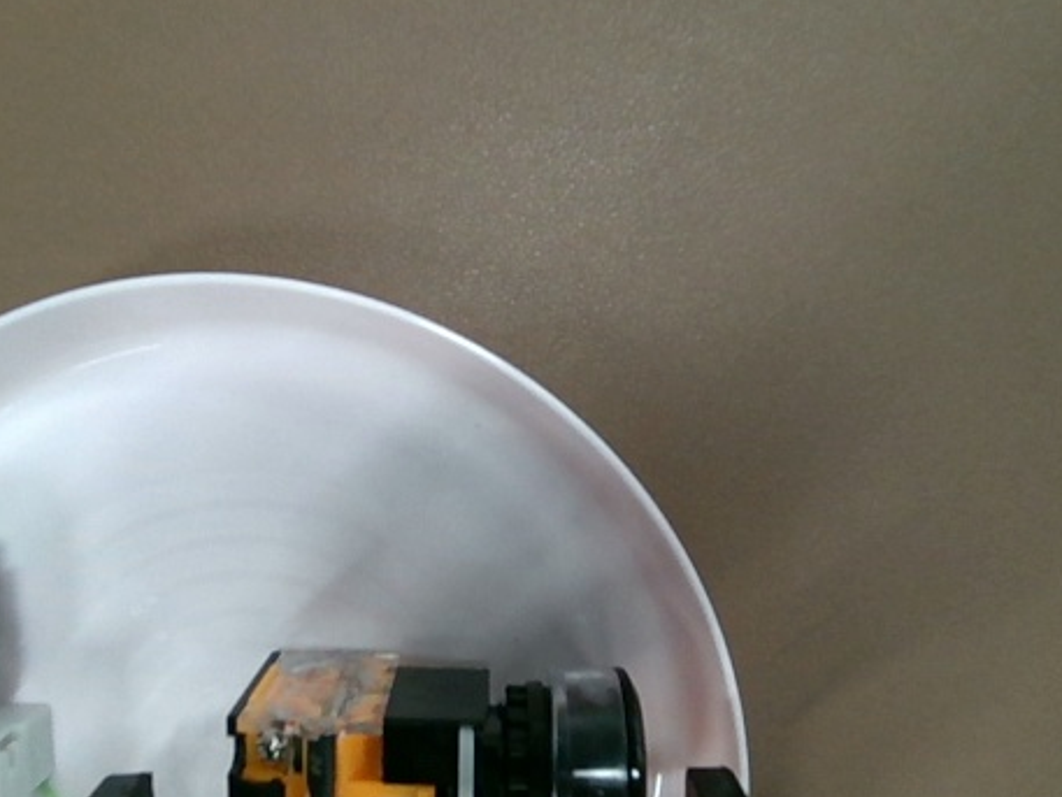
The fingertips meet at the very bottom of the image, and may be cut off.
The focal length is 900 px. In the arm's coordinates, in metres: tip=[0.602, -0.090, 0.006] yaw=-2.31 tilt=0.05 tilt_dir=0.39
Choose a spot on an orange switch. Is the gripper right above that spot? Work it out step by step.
Orange switch: pixel (428, 781)
Going straight down, the gripper lands at: (420, 786)
Error right in the picture ~ 0.003 m
Error up in the picture ~ 0.008 m
Picture right, in the arm's axes = (cos(yaw), sin(yaw)) = (cos(-2.31), sin(-2.31)) = (-0.674, -0.739)
Picture up, in the arm's axes = (-sin(yaw), cos(yaw)) = (0.739, -0.674)
Move = error right * picture right + error up * picture up = 0.003 * (-0.674, -0.739) + 0.008 * (0.739, -0.674) = (0.004, -0.008) m
Goal = tip + move = (0.602, -0.090) + (0.004, -0.008) = (0.606, -0.098) m
Distance to move = sqrt(0.004**2 + (-0.008)**2) = 0.009 m
Lined up (within 0.02 m)? 0.009 < 0.02, so yes
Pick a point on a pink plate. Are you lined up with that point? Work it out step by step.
Pink plate: pixel (312, 433)
Going straight down, the gripper lands at: (420, 786)
Error right in the picture ~ -0.020 m
Error up in the picture ~ 0.064 m
Picture right, in the arm's axes = (cos(yaw), sin(yaw)) = (cos(-2.31), sin(-2.31)) = (-0.674, -0.739)
Picture up, in the arm's axes = (-sin(yaw), cos(yaw)) = (0.739, -0.674)
Move = error right * picture right + error up * picture up = -0.020 * (-0.674, -0.739) + 0.064 * (0.739, -0.674) = (0.061, -0.028) m
Goal = tip + move = (0.602, -0.090) + (0.061, -0.028) = (0.663, -0.118) m
Distance to move = sqrt(0.061**2 + (-0.028)**2) = 0.067 m
Lined up (within 0.02 m)? 0.067 >= 0.02, so no
